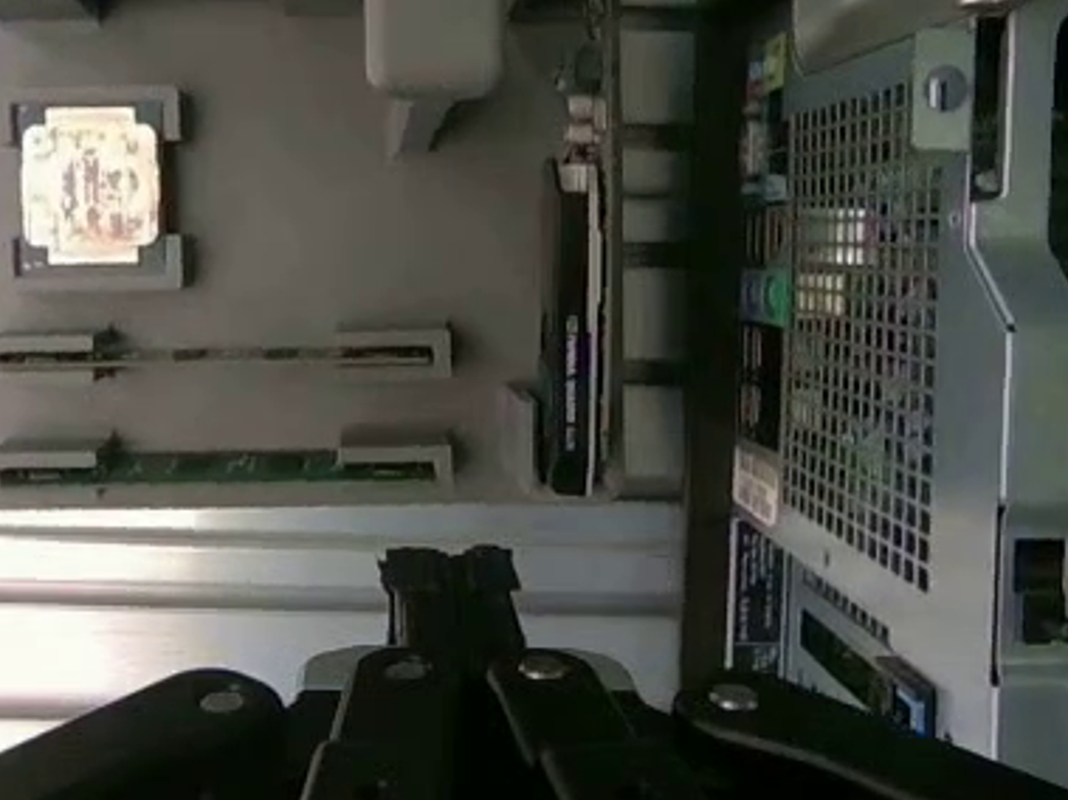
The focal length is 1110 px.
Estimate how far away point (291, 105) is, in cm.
36.2
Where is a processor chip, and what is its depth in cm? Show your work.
Location: (88, 156)
Edge pixels: (90, 108), (90, 263)
Size in pixels = 263 - 108 = 155 px
Real size ≈ 4.9 cm
Depth = focal length * real size / size in pixels = 1110 * 4.9 / 155 = 35.1 cm
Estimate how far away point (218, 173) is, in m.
0.361
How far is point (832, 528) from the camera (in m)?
0.281
